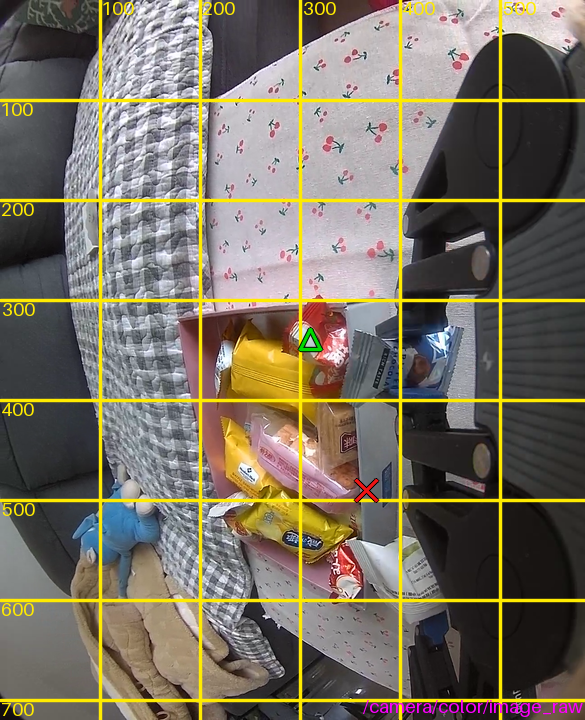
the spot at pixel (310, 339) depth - 179 millimeters
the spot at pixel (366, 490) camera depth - 198 millimeters
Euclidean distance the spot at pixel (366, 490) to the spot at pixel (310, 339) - 101 millimeters
